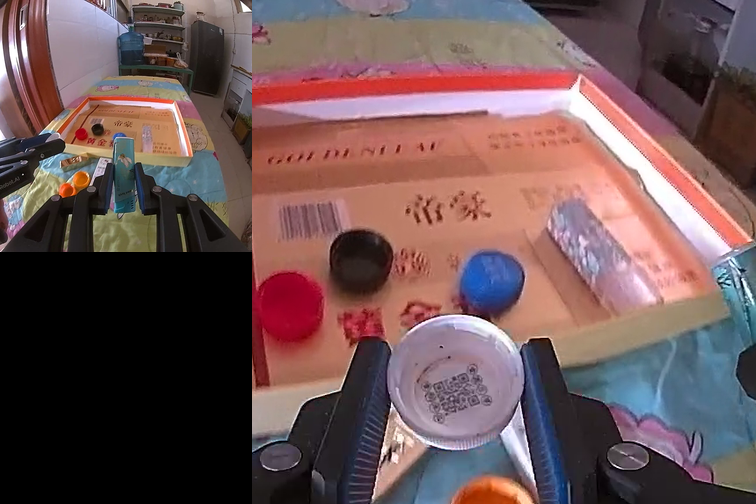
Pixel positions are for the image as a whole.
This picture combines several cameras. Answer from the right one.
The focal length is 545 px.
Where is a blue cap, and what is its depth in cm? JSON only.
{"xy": [490, 280], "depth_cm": 25.3}
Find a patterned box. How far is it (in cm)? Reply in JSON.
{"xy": [600, 256], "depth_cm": 26.9}
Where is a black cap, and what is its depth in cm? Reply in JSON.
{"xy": [362, 258], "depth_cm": 25.3}
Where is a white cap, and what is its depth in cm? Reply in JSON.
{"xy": [455, 393], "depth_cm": 11.5}
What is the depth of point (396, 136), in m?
0.36
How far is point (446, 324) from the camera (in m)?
0.12
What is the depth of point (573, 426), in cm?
8.8
